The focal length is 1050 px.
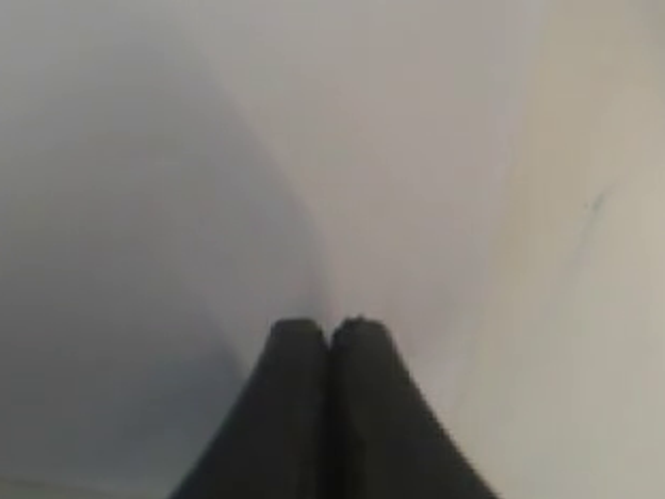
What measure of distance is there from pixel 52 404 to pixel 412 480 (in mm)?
40

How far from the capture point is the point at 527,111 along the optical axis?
0.501 feet

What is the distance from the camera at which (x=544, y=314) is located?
15.9 cm

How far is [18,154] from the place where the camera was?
10.2 centimetres

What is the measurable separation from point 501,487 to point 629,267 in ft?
0.139

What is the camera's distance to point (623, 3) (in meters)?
0.166

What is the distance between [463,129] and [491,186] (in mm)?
10

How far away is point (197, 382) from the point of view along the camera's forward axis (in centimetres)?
11.9

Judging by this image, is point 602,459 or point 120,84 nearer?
point 120,84

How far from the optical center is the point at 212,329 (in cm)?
11.9

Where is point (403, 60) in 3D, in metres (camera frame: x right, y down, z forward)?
(0.009, -0.025, 0.135)

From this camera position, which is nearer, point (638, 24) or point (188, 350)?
point (188, 350)

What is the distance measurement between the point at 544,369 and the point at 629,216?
0.031 m

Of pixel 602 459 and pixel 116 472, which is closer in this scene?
pixel 116 472

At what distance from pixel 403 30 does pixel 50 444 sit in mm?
66

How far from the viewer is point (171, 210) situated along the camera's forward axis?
4.48 inches

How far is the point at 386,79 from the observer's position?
13.3cm

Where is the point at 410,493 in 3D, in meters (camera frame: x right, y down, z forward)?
(0.006, 0.019, 0.084)

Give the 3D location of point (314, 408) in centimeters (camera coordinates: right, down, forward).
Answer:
(-0.2, 1.4, 9.7)

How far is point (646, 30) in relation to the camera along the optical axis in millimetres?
172

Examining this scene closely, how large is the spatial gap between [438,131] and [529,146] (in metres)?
0.020
